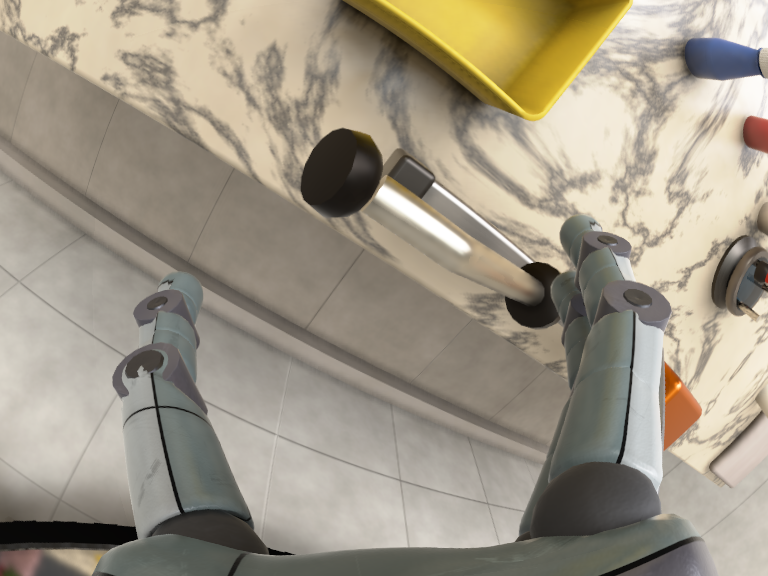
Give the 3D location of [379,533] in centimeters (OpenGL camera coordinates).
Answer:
(-1.3, -70.2, -90.2)

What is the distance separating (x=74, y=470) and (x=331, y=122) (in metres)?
0.826

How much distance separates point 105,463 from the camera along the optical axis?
1.903 ft

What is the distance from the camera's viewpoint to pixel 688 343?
394 millimetres

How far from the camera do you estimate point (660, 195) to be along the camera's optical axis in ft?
0.953

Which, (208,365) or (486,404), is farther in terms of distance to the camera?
(486,404)

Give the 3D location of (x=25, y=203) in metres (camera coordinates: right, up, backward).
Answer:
(-1.285, 0.303, -0.862)

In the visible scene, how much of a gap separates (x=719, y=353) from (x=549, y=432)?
1586 mm

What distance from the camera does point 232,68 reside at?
222 mm

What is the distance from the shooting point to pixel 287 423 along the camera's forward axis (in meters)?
1.046

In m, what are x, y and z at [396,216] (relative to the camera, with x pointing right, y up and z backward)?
(0.004, 0.024, -0.123)

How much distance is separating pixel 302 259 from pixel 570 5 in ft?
3.641

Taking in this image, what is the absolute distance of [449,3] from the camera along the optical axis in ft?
0.676

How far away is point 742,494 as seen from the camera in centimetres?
101.6

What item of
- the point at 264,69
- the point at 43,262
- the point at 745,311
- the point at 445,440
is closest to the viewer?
the point at 264,69

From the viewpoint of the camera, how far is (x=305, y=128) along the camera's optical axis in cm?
25.0

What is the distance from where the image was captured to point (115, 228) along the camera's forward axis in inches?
40.80

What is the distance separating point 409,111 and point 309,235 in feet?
3.187

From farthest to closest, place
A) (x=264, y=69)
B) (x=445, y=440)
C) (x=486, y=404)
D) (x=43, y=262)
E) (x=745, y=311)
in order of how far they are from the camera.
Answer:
(x=486, y=404) > (x=445, y=440) > (x=43, y=262) > (x=745, y=311) > (x=264, y=69)

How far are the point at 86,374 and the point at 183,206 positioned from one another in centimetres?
63.3

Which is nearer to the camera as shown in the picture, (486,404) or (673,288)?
(673,288)

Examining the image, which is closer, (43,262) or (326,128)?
(326,128)

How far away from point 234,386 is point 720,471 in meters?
1.430
